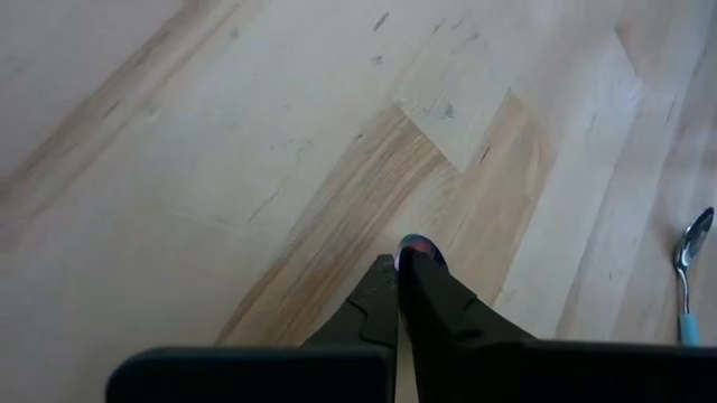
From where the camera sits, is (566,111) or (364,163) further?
(566,111)

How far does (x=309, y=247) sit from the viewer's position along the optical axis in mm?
104

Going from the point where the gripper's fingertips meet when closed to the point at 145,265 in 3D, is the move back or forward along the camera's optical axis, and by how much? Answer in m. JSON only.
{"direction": "back", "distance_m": 0.025}

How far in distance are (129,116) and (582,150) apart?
18.1 cm

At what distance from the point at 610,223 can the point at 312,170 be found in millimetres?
161

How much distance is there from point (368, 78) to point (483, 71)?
53mm

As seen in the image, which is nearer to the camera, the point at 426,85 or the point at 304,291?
the point at 304,291

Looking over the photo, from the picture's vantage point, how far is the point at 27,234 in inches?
2.91

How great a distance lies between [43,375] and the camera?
0.075 meters

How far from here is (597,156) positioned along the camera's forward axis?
0.177 meters

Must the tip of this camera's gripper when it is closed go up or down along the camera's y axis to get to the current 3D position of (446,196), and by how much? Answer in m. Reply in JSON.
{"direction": "up", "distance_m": 0.022}

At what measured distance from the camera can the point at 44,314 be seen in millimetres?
75

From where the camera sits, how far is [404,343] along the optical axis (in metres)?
0.091

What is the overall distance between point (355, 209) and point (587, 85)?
140mm

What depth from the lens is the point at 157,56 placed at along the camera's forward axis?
0.086m

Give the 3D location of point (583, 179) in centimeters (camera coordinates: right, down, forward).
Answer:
(10.5, -1.2, 17.1)

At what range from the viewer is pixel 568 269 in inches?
6.47

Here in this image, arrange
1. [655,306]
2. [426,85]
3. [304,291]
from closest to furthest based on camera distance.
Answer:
[304,291], [426,85], [655,306]

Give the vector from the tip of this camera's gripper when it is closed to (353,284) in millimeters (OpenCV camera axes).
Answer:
(-13, 5, 1)

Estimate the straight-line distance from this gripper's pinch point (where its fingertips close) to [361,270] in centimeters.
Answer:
1.1

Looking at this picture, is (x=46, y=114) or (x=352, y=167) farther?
(x=352, y=167)

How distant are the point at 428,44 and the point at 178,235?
10.0 centimetres

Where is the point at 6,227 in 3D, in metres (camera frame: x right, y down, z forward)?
(-0.072, 0.005, 0.072)

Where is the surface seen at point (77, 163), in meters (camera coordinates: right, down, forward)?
(-0.062, -0.009, 0.078)

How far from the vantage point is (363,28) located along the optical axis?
113 millimetres

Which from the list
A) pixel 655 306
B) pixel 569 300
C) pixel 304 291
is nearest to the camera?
pixel 304 291

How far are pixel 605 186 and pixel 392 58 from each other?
0.438ft
